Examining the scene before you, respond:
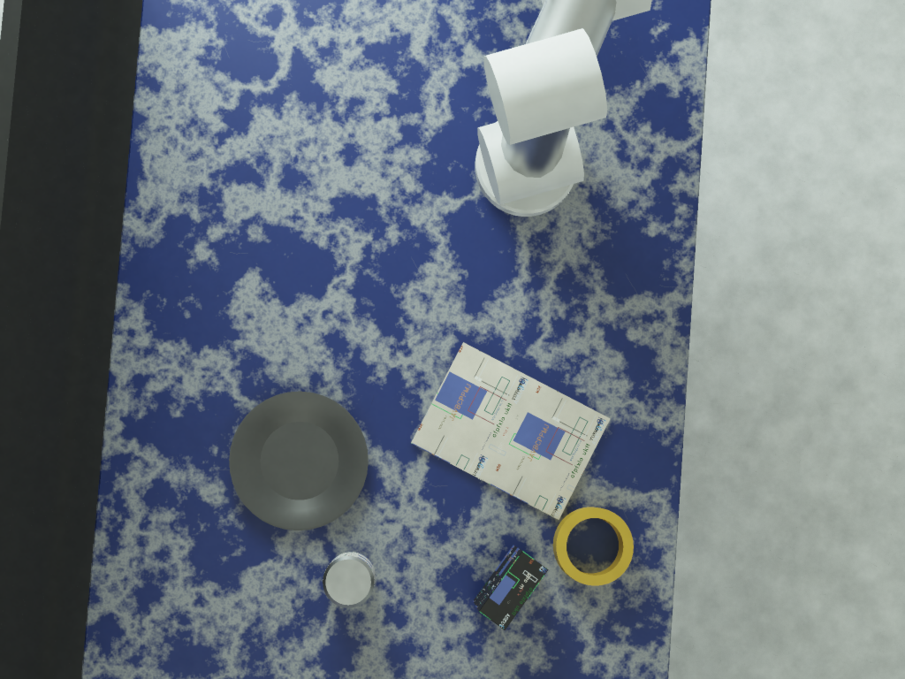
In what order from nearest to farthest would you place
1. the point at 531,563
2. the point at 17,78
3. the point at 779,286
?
the point at 17,78 → the point at 531,563 → the point at 779,286

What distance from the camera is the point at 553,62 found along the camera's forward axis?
191.0 cm

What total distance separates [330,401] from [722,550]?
3.152 ft

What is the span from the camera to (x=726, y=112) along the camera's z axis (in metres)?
3.026

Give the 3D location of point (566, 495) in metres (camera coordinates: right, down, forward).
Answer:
(0.155, 0.211, 2.310)

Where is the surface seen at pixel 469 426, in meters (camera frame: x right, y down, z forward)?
(0.023, 0.118, 2.314)

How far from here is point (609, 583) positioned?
91.03 inches

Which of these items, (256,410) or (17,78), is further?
(256,410)

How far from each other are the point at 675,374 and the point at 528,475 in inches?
9.64

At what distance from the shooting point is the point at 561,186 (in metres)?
2.260

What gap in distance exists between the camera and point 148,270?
2.328 metres

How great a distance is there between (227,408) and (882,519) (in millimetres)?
1263

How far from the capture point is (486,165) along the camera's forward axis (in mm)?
2287

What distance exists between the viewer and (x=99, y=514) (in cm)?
230.0

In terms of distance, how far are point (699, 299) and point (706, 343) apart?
7.9cm

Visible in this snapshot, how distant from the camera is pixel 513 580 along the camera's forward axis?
2134 millimetres

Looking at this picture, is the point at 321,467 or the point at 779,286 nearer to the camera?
the point at 321,467
